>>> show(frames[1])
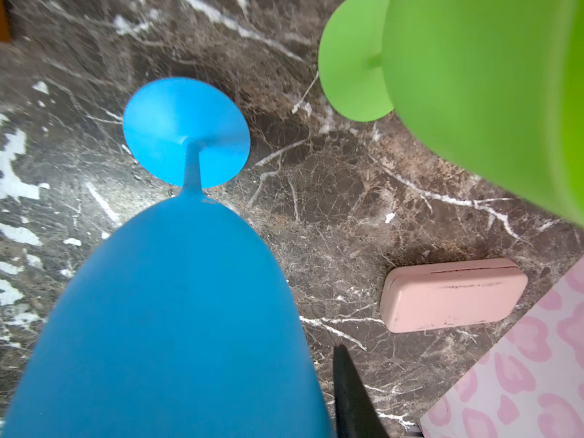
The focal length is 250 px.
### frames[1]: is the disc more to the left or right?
left

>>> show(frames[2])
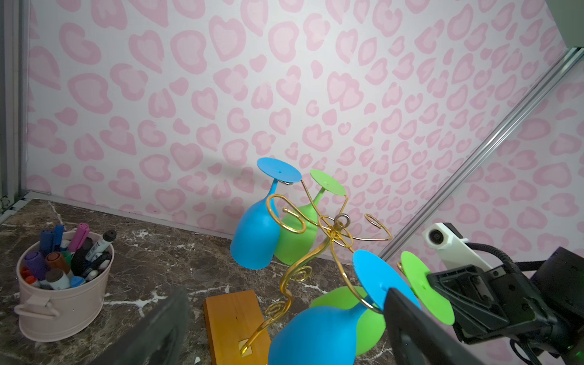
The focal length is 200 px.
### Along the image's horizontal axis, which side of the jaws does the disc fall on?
right

